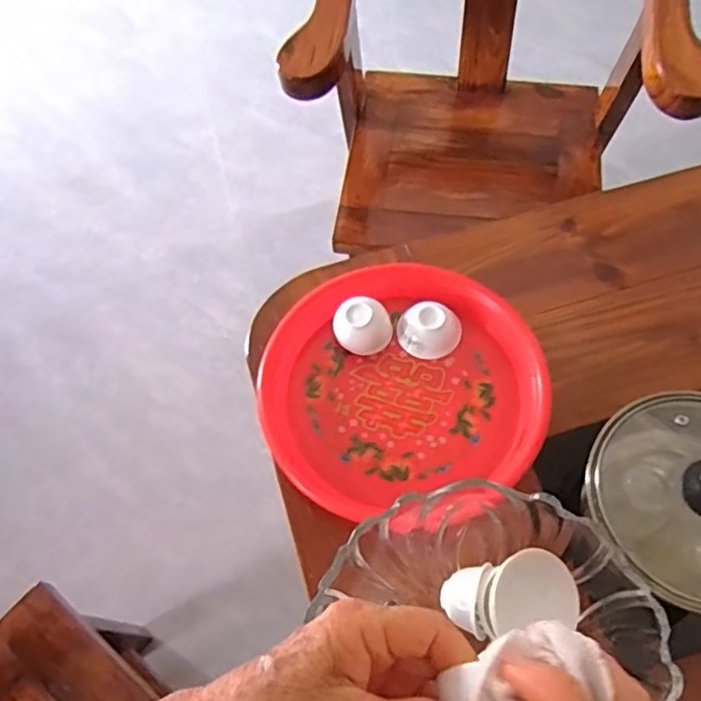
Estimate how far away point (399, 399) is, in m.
0.552
